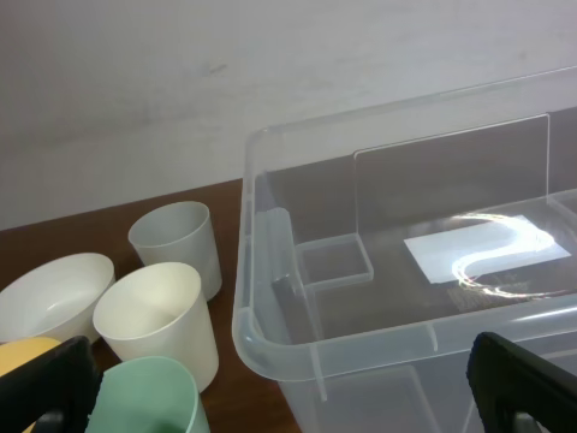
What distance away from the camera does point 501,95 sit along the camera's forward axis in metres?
0.352

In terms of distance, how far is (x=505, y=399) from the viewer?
8.1 centimetres

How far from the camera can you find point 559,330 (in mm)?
147

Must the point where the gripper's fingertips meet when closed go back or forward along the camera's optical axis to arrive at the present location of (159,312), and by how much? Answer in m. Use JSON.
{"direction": "forward", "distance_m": 0.215}

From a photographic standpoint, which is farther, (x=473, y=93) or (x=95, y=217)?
(x=95, y=217)

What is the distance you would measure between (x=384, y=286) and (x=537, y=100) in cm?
22.3

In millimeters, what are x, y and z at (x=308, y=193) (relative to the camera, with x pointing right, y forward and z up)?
(19, 387, 23)

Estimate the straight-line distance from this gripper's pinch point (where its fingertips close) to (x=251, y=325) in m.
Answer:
0.075

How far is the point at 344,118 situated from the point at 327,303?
165 millimetres

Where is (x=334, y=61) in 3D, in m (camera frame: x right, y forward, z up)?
(0.066, 0.556, 0.220)

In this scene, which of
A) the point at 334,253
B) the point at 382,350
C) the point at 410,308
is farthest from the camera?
the point at 334,253

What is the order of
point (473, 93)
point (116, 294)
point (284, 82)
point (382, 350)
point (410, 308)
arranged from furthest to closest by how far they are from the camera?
point (284, 82) → point (473, 93) → point (410, 308) → point (116, 294) → point (382, 350)

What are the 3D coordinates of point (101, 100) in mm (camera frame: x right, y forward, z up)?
(-271, 563, 168)

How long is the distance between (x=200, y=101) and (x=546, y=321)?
1.716 ft

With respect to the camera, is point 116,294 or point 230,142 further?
point 230,142

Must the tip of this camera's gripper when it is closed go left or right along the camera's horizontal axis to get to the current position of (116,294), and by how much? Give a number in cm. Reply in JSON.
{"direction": "left", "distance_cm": 12.7}

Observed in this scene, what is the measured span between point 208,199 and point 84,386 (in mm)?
514

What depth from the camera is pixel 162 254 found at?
0.335 metres

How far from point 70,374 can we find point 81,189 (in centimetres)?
62.4

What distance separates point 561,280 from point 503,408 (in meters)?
0.290

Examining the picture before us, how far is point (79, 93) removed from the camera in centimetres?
55.7

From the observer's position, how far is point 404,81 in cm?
57.8

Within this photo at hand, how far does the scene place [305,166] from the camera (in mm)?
372

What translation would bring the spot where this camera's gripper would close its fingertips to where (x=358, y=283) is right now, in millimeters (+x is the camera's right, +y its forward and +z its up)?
(65, 260, -27)

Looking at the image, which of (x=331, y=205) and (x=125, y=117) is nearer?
(x=331, y=205)

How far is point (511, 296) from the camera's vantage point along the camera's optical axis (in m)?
0.309

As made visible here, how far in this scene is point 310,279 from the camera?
37.3 centimetres
